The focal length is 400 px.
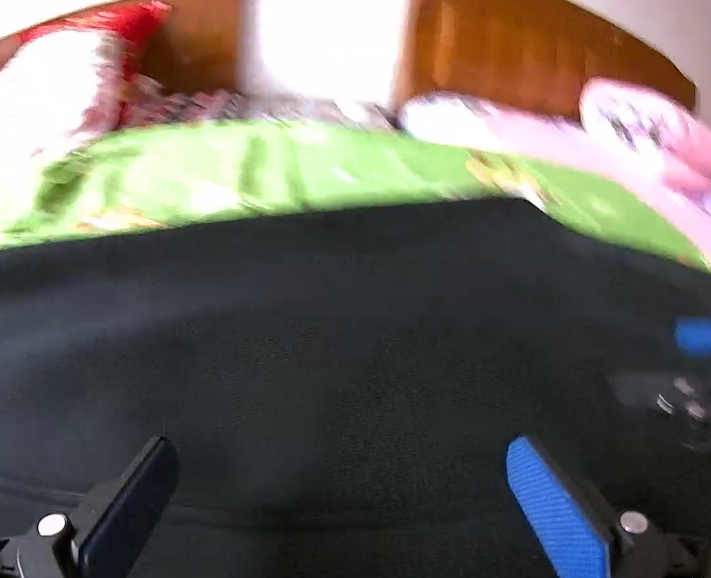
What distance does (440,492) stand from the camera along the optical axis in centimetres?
13.5

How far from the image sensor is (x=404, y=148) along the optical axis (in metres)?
0.464

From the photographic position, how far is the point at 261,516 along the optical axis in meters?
0.120

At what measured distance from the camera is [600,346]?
0.679 feet

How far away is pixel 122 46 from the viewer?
956 millimetres

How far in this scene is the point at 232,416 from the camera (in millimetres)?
150

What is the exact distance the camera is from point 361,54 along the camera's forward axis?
4.675 ft

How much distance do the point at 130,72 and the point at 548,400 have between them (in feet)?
4.691

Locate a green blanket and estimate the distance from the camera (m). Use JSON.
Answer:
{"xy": [282, 181], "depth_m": 0.349}

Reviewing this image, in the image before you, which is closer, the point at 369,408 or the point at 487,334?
the point at 369,408

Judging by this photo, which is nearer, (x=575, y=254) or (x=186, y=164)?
(x=575, y=254)

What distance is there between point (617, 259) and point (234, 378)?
0.295 metres

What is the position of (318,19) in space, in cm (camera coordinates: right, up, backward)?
(-13.2, 106.2, -130.5)

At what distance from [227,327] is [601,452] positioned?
0.191 meters

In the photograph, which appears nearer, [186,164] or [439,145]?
[186,164]

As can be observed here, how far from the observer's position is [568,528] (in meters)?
0.066

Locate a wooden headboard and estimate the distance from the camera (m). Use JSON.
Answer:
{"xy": [534, 51], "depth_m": 1.324}

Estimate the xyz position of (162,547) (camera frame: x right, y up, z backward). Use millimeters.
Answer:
(-66, -87, -104)

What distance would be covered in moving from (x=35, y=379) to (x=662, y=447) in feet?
1.046
